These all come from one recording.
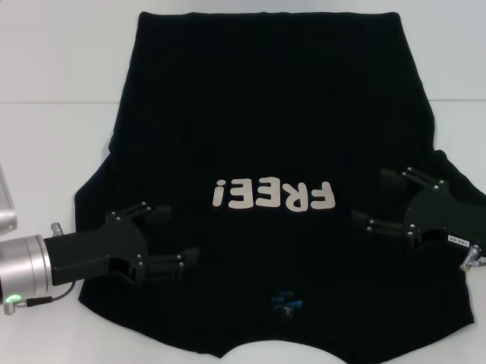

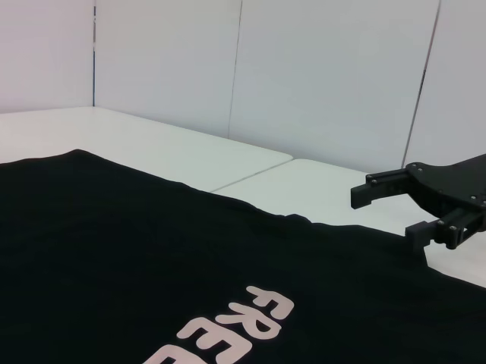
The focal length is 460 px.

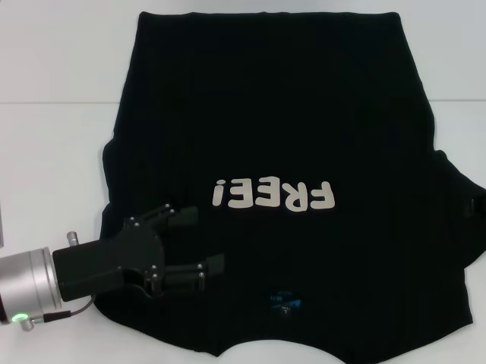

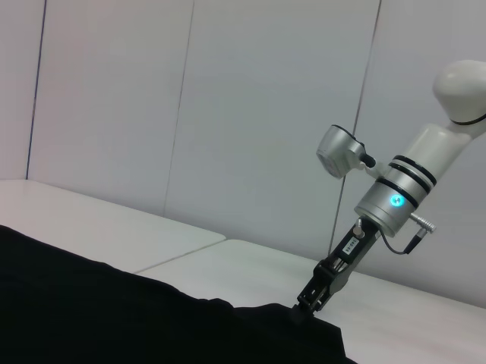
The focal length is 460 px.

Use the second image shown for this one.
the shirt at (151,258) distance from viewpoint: 45.9 cm.
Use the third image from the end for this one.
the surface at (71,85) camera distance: 109.6 cm.
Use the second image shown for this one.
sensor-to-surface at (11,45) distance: 95.9 cm.
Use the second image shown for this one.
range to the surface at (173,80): 104.6 cm.
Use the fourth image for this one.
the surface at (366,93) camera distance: 83.2 cm.
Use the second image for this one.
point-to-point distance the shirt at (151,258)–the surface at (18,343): 15.4 cm.
